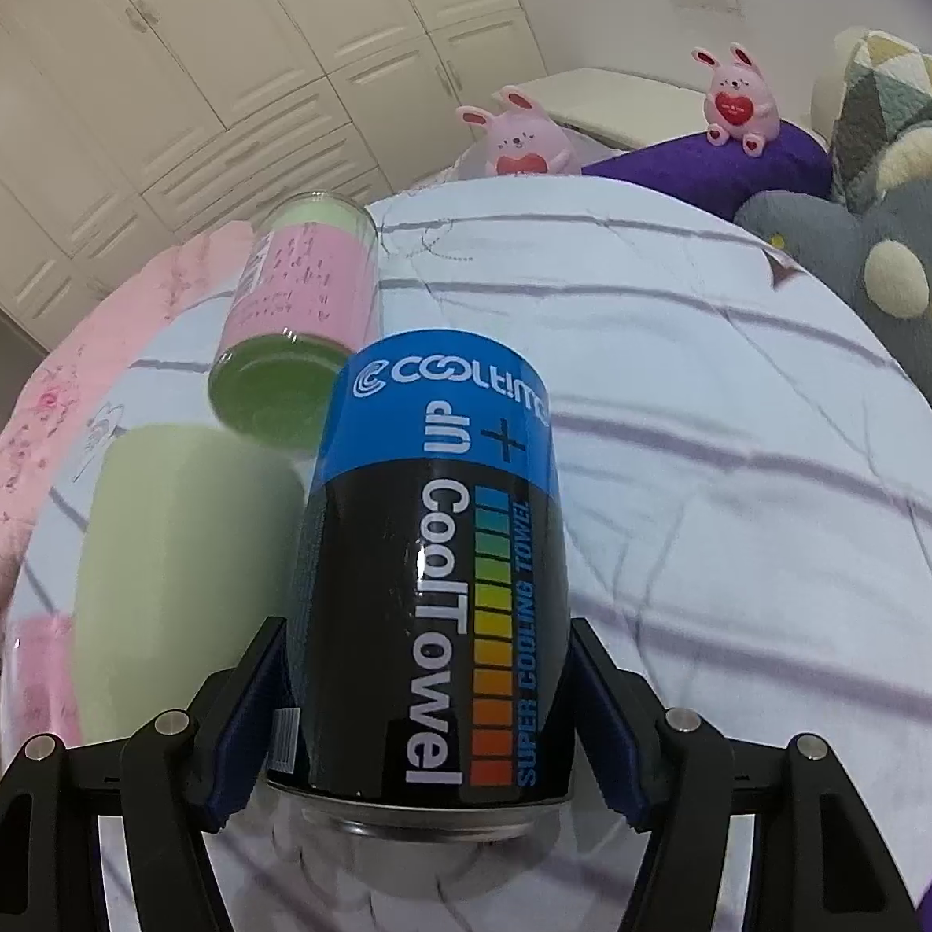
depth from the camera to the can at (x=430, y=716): 2.9 inches
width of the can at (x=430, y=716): 2.2 inches
